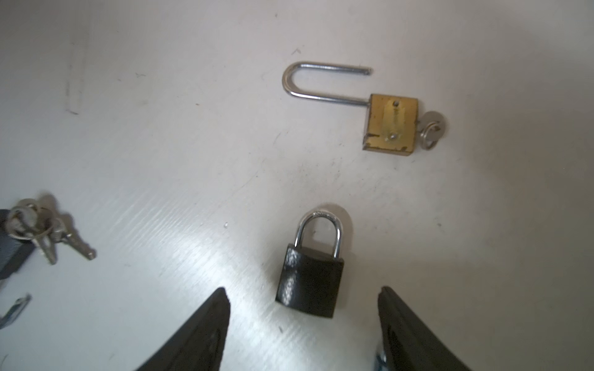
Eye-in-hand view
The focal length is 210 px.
**With the gripper opened to 1.8 centimeters, will the dark padlock at (312, 269) fit between the fingers?
Options: No | Yes**
No

**Is the dark padlock at (312, 269) or the key at (60, 235) the nearer one?
Options: the dark padlock | the key**
the dark padlock

**Along the viewing direction, how far away is the brass padlock at (393, 128)?
Options: 11.5 centimeters | 20.1 centimeters**
11.5 centimeters

